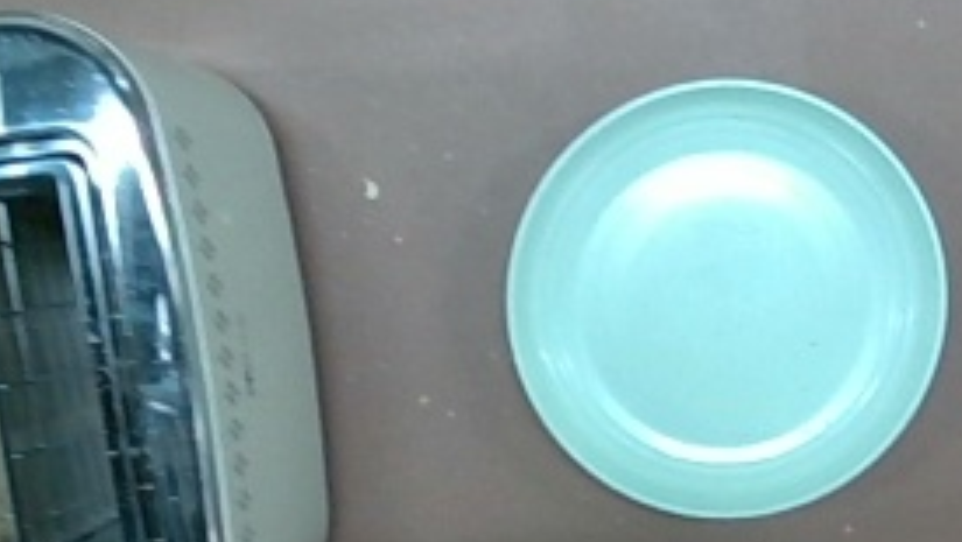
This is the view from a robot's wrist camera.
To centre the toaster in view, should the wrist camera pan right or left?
left

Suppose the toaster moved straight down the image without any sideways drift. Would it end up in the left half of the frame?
yes

